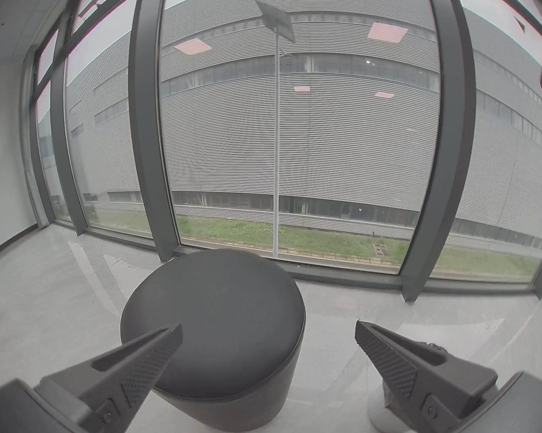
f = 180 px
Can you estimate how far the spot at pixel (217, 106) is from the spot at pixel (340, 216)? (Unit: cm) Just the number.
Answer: 76.5
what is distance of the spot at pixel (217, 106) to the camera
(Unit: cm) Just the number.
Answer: 75.0
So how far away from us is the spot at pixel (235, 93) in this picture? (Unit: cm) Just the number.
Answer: 71.2
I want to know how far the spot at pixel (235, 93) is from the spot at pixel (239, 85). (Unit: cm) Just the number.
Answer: 3.6
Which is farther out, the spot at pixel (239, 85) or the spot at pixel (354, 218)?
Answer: spot at pixel (354, 218)
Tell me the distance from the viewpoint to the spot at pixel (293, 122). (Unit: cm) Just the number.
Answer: 72.4
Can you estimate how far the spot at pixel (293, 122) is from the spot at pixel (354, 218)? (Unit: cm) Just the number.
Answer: 51.8
